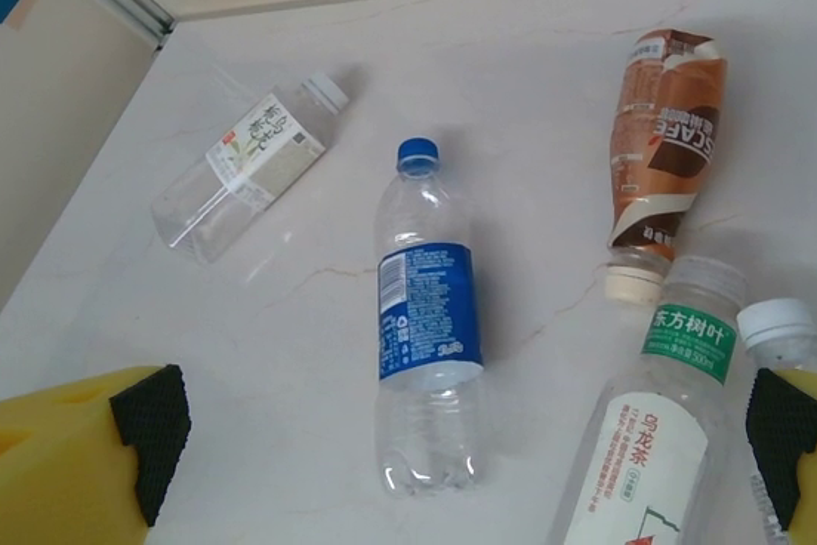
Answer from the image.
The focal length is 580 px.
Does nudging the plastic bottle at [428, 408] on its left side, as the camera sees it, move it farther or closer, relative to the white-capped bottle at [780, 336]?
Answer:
closer
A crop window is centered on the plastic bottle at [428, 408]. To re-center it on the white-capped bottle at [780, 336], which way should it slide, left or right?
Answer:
right
